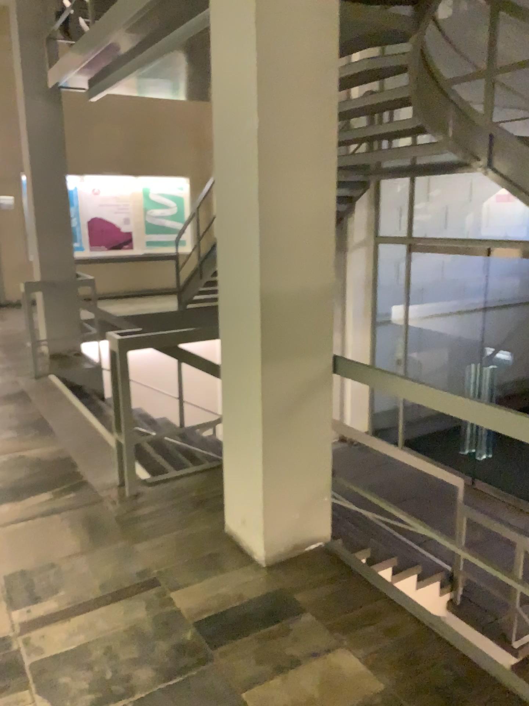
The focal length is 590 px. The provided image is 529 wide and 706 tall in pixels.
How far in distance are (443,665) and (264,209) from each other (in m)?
1.74

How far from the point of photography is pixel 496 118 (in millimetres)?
4164

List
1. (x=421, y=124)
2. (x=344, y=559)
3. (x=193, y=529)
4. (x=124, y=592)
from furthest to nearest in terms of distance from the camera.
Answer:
(x=421, y=124) → (x=193, y=529) → (x=344, y=559) → (x=124, y=592)

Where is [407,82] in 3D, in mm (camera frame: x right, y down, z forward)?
(1010, -1833, 4113)

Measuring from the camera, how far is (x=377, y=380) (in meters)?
2.39

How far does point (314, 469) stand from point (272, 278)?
90 cm

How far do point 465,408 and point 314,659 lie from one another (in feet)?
3.35

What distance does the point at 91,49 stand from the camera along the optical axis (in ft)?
14.4

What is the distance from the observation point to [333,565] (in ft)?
8.43

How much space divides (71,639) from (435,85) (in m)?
4.14

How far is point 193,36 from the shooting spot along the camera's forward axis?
11.7 ft

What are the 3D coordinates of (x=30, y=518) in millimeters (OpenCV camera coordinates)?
(-1192, 885, 3008)

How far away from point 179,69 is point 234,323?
261cm

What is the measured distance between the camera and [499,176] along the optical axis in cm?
431

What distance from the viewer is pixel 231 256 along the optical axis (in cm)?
252

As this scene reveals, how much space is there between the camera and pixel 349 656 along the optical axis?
6.73ft

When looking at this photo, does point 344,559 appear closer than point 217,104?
No

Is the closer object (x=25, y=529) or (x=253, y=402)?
(x=253, y=402)

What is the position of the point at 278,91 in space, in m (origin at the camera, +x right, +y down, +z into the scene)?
(0.06, -0.95, 2.21)

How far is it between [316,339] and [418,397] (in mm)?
514

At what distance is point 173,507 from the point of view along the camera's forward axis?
10.2 ft

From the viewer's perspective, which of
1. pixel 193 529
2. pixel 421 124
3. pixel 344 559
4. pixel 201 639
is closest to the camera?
pixel 201 639

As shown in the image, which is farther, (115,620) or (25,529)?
(25,529)
